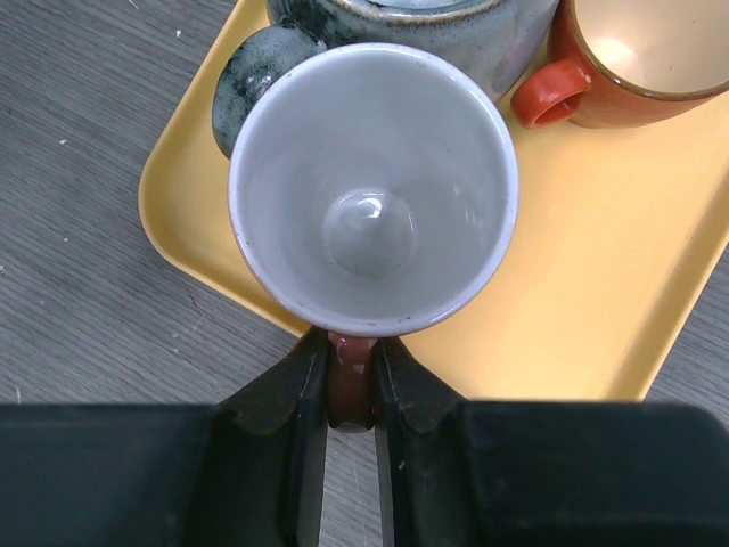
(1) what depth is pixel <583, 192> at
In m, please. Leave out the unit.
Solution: 0.184
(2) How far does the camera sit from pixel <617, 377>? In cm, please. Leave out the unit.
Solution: 17.8
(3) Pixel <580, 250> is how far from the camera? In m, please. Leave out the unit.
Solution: 0.182
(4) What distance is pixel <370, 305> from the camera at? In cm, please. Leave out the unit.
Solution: 12.1
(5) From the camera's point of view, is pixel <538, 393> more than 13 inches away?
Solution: nope
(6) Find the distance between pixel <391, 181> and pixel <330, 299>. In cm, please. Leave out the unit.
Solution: 4.7
